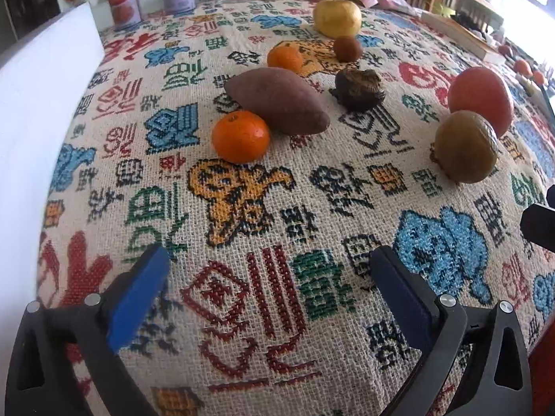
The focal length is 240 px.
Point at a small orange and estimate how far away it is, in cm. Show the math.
Pixel: (241, 137)
Edges: (215, 148), (267, 125)
Size in the image = sqrt((267 - 215)^2 + (148 - 125)^2) = 57 px
True size: about 3.2 cm
Distance = focal length * true size / size in the image = 240 * 3.2 / 57 = 13.5 cm
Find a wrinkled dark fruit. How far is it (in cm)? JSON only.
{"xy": [359, 91], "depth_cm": 16.4}
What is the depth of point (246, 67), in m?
0.220
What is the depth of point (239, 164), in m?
0.147
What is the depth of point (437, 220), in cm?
12.0
